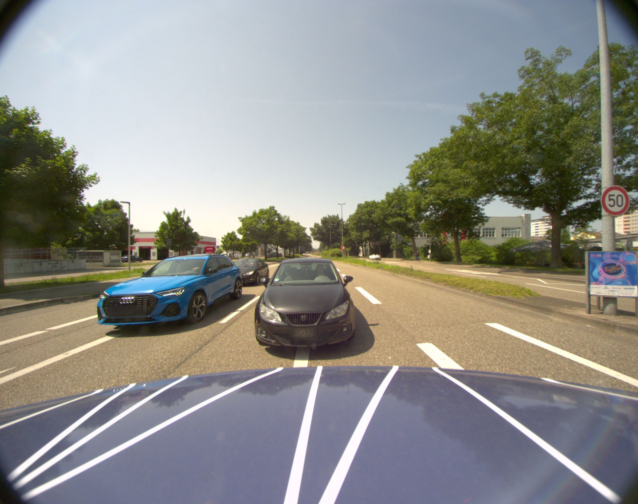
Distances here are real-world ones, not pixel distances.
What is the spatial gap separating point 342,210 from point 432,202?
18173 millimetres

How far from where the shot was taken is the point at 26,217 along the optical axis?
30.8 feet

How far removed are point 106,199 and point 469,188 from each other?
149 ft

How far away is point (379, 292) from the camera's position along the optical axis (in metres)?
8.98

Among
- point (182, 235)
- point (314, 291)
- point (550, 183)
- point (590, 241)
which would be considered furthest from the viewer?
point (182, 235)

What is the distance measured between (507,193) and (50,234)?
96.6 ft

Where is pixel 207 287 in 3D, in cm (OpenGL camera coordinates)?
(-290, -85, -575)

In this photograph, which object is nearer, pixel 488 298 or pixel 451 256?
pixel 488 298

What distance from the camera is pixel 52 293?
9.99m

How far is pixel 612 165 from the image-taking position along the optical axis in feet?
38.8

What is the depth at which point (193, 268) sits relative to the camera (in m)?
7.34

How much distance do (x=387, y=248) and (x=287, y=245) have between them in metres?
29.7

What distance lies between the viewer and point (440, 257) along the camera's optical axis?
134ft

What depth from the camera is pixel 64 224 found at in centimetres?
1092

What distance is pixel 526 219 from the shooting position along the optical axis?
6995 cm

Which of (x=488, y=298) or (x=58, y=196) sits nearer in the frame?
(x=488, y=298)

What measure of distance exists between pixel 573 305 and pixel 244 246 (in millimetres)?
58709

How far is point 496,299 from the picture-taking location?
6.44 m

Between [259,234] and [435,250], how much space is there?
32786mm

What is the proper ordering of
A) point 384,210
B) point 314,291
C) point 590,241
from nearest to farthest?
point 314,291, point 590,241, point 384,210

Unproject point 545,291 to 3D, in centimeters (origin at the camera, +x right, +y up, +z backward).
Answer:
(952, -155, -947)

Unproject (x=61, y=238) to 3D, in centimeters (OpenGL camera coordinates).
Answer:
(-1222, 76, -1056)

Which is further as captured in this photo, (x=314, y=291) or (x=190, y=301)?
(x=190, y=301)
